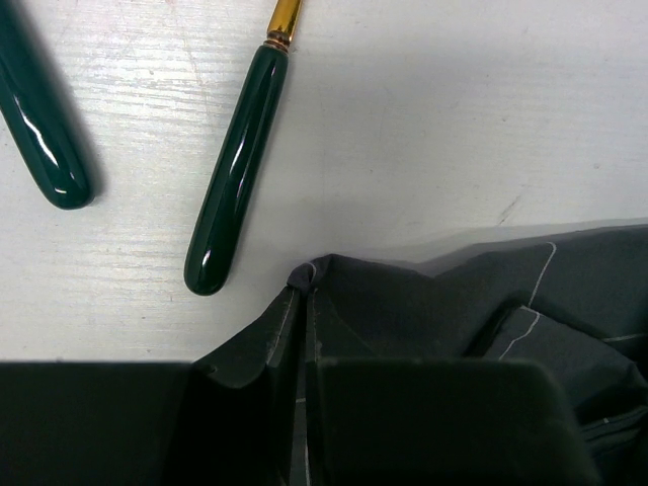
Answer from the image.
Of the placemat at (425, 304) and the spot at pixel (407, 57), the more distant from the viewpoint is the placemat at (425, 304).
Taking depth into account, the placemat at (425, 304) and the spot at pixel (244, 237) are 7.2 cm apart.
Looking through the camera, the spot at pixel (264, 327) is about 10.1 cm away.
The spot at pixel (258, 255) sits 14.0 cm from the camera.
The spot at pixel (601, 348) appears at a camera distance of 16.3 cm.
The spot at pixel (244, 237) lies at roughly 13.7 cm from the camera.
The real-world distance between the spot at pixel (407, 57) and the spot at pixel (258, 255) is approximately 8.2 cm.
